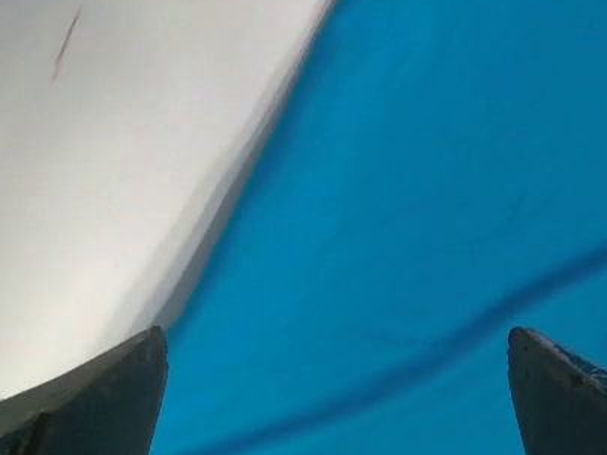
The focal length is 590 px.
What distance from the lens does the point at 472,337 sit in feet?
1.160

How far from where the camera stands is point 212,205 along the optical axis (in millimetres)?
264

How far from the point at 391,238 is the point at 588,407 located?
212 millimetres

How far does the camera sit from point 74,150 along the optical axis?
0.774 ft

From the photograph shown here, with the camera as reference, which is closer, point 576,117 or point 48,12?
point 48,12

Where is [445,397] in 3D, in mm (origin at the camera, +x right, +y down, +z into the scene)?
(90, 108, 360)

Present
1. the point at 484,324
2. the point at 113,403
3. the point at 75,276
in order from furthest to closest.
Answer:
the point at 484,324 > the point at 75,276 > the point at 113,403

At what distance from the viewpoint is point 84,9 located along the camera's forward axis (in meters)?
0.224

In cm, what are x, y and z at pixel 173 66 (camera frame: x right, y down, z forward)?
(-5.1, -6.4, 24.1)

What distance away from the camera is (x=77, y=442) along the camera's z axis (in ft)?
0.327

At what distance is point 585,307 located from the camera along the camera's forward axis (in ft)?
1.280

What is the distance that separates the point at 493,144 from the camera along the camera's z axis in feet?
1.040

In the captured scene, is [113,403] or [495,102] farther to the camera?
[495,102]

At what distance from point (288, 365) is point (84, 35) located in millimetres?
178

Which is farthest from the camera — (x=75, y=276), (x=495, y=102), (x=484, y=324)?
(x=484, y=324)

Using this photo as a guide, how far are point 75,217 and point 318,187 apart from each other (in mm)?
107

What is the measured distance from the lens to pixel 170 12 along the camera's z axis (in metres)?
0.235

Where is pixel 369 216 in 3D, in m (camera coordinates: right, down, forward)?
(0.034, -0.005, 0.297)

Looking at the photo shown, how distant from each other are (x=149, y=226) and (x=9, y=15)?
91 mm

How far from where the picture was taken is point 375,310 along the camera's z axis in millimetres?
316

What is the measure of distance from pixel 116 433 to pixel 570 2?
311 millimetres

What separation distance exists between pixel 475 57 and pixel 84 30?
7.17 inches

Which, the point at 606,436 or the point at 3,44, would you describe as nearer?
the point at 606,436
